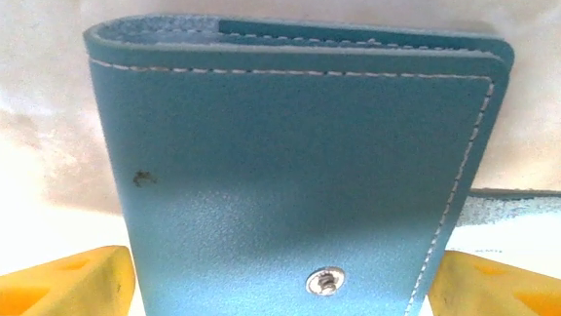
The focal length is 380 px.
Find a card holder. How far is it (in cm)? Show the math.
Pixel: (296, 160)
Edge pixels: (117, 186), (469, 186)
Span in the image = 469 - 117 = 352 px
Physical span ≈ 6.8 cm
Depth = focal length × physical span / span in the image = 380 × 6.8 / 352 = 7.3 cm
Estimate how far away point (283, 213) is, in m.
0.074
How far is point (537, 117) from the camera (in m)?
0.086
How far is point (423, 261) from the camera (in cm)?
8.5
